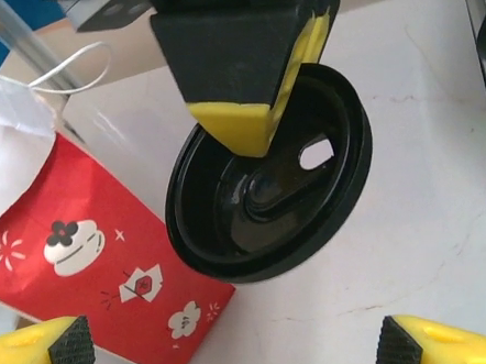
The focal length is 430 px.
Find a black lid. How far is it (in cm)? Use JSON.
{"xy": [245, 219], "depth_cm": 18.2}
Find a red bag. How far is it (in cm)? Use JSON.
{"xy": [79, 249], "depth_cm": 29.4}
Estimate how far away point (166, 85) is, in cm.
72.9
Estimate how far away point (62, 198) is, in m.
0.282
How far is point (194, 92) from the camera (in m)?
0.166
